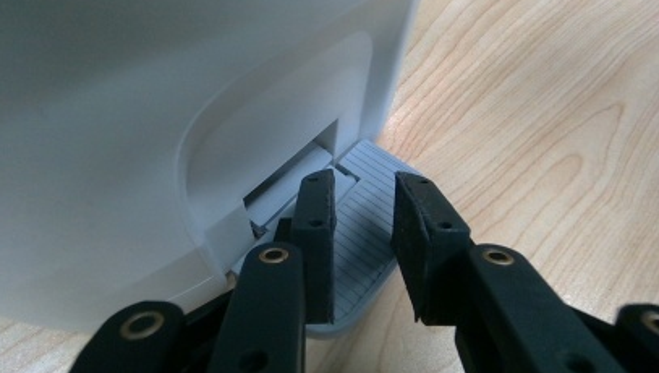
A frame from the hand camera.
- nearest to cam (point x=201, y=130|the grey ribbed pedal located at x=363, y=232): Point x=201, y=130
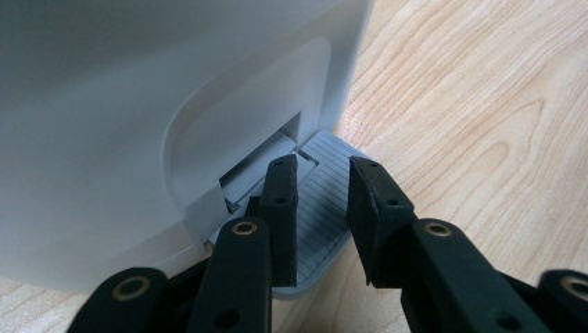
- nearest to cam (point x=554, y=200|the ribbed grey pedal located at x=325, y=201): The ribbed grey pedal located at x=325, y=201
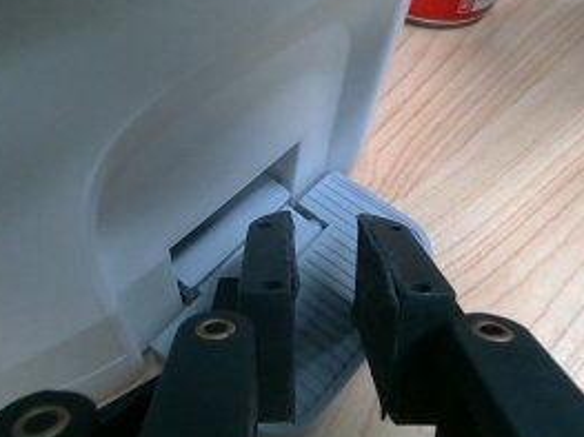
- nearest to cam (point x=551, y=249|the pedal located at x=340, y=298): The pedal located at x=340, y=298
